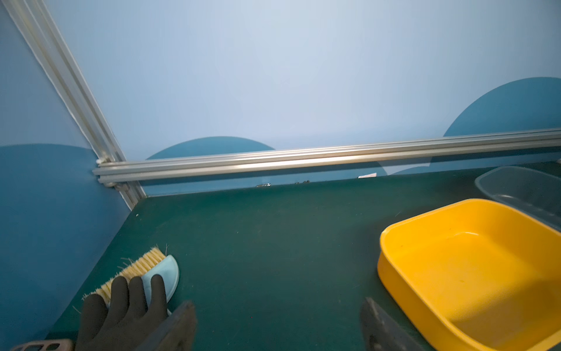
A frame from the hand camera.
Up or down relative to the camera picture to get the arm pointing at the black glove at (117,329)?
Down.
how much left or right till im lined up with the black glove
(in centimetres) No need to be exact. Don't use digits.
Eighteen centimetres left.
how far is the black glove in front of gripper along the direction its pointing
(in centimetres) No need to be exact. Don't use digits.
Six centimetres.
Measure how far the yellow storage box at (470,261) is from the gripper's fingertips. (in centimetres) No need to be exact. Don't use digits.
Thirty-six centimetres.
